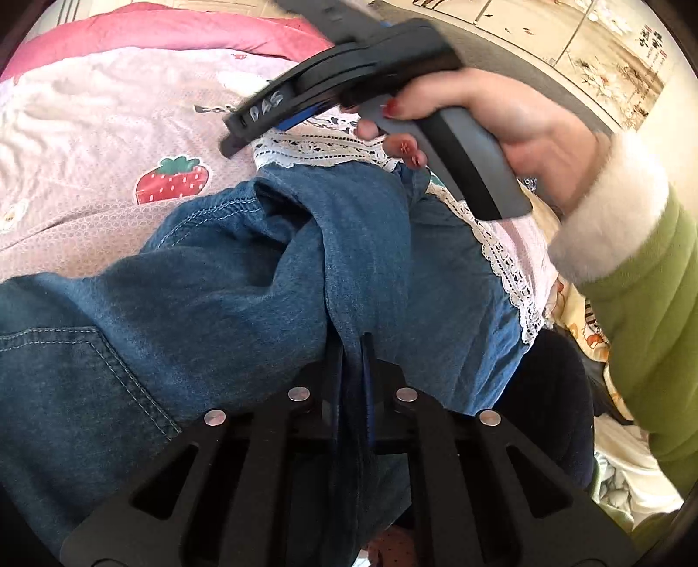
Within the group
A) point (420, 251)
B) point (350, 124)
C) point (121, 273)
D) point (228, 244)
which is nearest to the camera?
point (121, 273)

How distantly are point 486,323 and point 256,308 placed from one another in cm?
16.4

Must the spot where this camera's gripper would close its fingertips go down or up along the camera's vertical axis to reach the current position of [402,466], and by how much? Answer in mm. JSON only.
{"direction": "down", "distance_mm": 52}

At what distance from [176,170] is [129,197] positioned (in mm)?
46

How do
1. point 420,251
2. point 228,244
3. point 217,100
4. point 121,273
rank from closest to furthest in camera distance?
1. point 121,273
2. point 228,244
3. point 420,251
4. point 217,100

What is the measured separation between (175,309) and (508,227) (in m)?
0.406

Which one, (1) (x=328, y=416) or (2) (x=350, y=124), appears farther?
(2) (x=350, y=124)

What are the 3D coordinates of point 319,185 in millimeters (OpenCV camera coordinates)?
(-17, -53, 146)

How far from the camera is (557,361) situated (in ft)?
0.706

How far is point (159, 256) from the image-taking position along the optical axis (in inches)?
3.93

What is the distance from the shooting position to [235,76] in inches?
11.89

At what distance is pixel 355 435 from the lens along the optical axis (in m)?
0.094

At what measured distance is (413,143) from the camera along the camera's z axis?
140mm

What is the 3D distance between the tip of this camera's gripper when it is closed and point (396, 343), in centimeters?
2.6

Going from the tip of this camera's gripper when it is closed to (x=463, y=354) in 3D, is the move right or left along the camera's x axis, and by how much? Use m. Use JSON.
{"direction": "right", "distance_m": 0.075}

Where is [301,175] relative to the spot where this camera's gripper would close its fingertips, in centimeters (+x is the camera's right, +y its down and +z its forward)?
(-2.8, -9.6, 1.8)

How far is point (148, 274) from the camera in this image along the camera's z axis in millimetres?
94

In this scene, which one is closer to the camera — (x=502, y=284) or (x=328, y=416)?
(x=328, y=416)

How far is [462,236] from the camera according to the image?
23.1 centimetres

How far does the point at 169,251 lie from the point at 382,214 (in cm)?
11.7

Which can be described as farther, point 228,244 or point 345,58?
point 228,244

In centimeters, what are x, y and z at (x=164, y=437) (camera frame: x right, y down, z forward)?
(-6.5, 5.6, 6.6)

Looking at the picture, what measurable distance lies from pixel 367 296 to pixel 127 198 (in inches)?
6.64

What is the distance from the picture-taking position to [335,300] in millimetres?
112

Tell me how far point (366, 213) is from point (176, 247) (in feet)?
0.334

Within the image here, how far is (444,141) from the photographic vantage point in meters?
0.129

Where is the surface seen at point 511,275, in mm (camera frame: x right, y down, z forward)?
(162, -3, 234)
